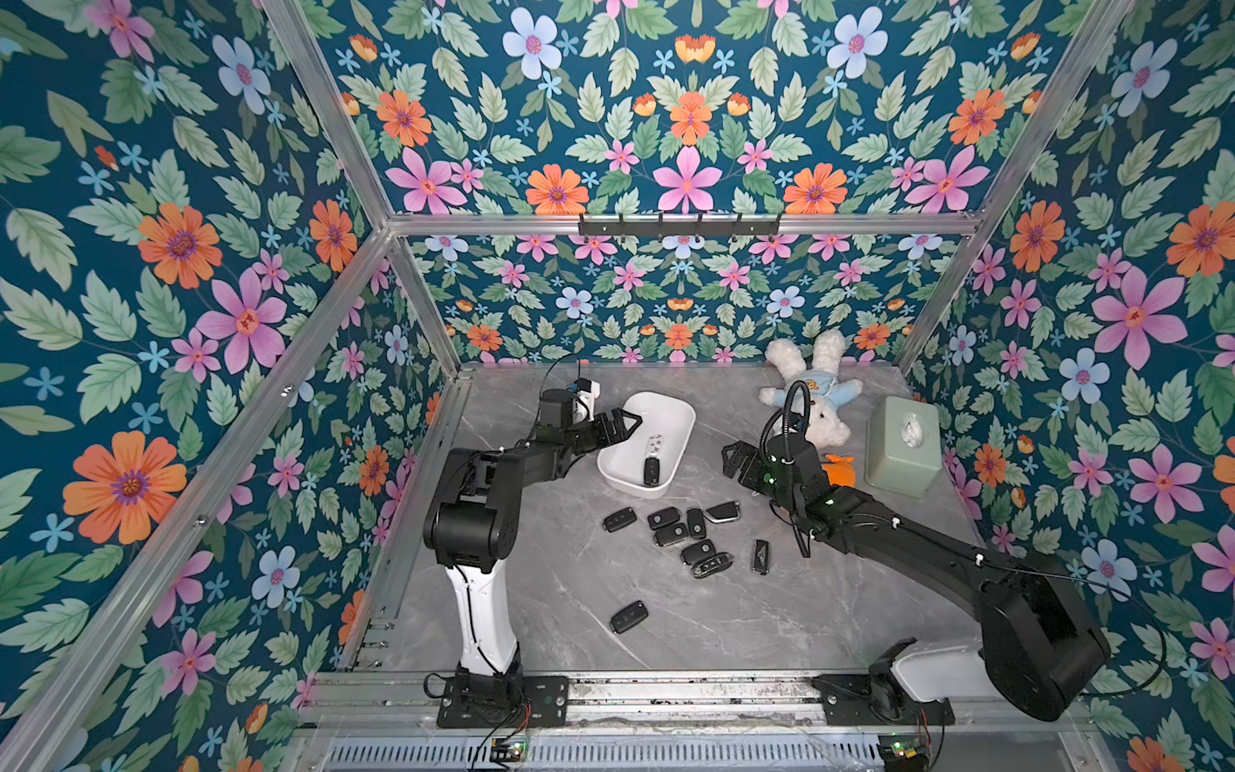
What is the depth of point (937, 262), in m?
1.044
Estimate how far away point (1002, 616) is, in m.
0.424
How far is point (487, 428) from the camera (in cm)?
110.0
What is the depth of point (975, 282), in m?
1.002
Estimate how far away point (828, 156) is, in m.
0.856
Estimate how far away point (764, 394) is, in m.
1.123
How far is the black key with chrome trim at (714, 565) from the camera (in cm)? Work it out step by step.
Actual size ~ 8.8 cm
Edge pixels: (693, 574), (735, 556)
Size in the image = sqrt((735 - 693)**2 + (574 - 556)**2) = 46 px
Focal length ~ 470 px
Distance from the camera = focal length * actual size / size in the image = 470 * 8.8 / 46 = 89.9 cm
